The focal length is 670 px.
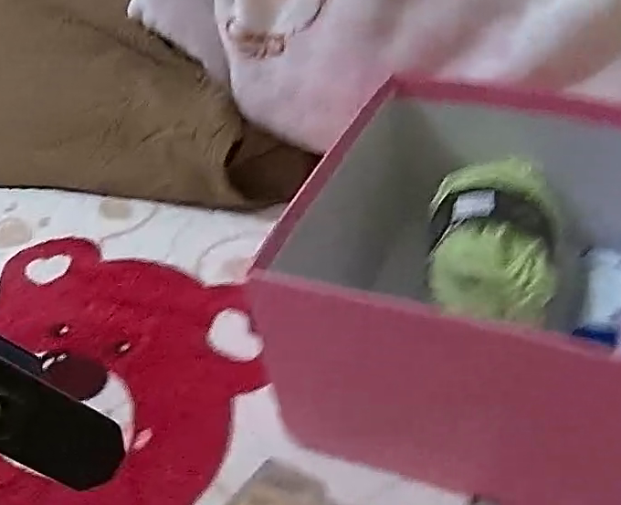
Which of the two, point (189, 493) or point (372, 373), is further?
point (189, 493)

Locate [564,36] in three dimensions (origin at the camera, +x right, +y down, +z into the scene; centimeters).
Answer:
(16.0, -13.6, 38.7)

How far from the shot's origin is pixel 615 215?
396mm

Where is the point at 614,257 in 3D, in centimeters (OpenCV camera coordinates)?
(19.0, -0.4, 39.7)

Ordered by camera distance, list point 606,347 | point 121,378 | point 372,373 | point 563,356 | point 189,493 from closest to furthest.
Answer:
1. point 563,356
2. point 372,373
3. point 189,493
4. point 606,347
5. point 121,378

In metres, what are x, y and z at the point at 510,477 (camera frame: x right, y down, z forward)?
(0.089, 0.091, 0.274)

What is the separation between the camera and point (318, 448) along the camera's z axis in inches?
12.85

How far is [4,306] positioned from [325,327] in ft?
0.911

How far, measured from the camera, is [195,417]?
0.350 metres

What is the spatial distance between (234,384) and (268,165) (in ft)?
0.636

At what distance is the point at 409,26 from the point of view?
16.60 inches

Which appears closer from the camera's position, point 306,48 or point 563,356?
point 563,356

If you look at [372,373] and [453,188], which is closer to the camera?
[372,373]

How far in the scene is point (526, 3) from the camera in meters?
0.393

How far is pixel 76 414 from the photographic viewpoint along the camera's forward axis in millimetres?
146

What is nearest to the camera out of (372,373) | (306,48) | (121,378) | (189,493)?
(372,373)

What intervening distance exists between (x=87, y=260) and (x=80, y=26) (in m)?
0.209

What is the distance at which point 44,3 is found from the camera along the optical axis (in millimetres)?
542

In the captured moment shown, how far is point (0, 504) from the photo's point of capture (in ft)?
0.994

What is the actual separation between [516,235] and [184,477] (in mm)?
205

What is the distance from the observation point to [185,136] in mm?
477

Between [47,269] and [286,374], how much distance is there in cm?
25.2

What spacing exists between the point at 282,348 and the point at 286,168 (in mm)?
244
